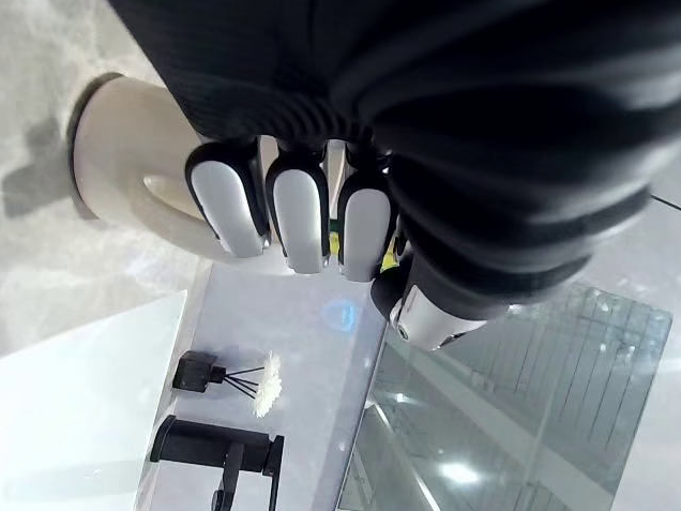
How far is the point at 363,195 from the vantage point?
88 millimetres

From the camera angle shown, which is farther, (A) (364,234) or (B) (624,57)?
(A) (364,234)

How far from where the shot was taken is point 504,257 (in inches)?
2.52

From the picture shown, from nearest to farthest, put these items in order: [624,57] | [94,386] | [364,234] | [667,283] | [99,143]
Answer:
[624,57] < [364,234] < [99,143] < [94,386] < [667,283]

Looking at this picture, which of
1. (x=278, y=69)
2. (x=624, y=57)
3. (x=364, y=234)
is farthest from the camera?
(x=364, y=234)

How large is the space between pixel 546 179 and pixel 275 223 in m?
0.075

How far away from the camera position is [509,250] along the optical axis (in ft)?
0.204

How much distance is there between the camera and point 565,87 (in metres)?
0.045

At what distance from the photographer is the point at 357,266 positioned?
0.111m

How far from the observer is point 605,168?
4.9cm

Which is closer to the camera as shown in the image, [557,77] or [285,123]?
[557,77]

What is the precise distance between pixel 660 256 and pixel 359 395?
60.8cm

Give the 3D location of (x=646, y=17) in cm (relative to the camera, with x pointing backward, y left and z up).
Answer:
(-3.6, -3.5, 2.7)

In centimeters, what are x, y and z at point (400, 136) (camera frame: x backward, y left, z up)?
(-6.1, -1.1, 2.2)

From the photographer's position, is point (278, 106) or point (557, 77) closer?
point (557, 77)

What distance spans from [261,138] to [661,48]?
8.9cm

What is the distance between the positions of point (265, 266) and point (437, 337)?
0.080 metres

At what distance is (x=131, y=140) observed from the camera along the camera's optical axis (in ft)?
0.488

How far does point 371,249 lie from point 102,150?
0.420ft

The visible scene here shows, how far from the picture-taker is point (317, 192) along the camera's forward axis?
0.300 feet

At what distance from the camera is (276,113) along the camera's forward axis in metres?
0.074

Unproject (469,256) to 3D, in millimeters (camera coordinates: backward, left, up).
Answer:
(-68, -27, 0)

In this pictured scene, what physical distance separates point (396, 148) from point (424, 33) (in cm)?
2.1
